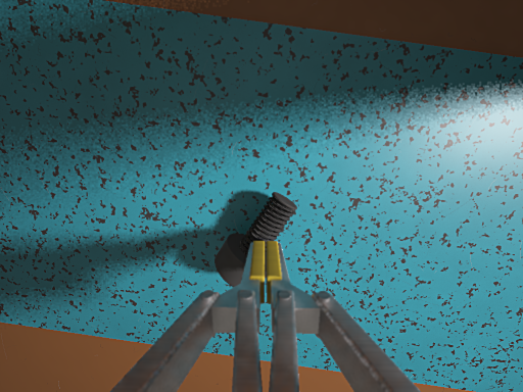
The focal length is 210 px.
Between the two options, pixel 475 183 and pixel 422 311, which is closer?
pixel 475 183

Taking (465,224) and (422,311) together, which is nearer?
(465,224)

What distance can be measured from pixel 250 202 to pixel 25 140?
0.17 meters

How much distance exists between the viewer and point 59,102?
14.9 cm

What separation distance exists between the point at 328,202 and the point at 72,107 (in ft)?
0.64

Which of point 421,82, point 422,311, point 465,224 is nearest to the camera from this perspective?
point 421,82

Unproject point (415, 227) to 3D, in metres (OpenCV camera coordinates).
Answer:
(0.116, 0.024, 0.161)

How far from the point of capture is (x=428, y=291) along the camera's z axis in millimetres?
174

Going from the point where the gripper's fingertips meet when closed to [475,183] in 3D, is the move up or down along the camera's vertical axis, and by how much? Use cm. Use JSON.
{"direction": "up", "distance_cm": 4.2}

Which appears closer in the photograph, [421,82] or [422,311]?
[421,82]

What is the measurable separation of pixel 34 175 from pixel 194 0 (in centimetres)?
17.2

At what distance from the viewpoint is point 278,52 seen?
136 mm

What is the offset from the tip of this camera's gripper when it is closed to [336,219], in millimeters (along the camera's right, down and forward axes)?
(54, -17, 31)

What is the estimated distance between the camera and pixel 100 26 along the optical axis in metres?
0.14

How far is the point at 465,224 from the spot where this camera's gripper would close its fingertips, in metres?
0.15

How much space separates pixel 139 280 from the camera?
0.18m

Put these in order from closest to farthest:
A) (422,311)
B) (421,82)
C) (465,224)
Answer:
(421,82), (465,224), (422,311)

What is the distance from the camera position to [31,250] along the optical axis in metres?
0.18

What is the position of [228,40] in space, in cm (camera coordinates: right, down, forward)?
(-2.1, -9.9, 13.5)

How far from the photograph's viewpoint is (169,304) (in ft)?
0.62

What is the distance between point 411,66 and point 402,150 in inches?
2.06

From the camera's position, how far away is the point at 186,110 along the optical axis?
14.7 cm

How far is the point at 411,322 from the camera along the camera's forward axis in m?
0.18

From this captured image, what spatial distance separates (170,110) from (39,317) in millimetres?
228

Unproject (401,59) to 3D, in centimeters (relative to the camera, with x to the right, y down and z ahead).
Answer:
(8.8, -8.6, 13.4)

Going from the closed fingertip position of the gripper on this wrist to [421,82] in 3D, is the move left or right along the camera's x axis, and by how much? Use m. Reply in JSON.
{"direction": "right", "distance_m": 0.100}

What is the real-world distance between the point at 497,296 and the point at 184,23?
30.8 centimetres
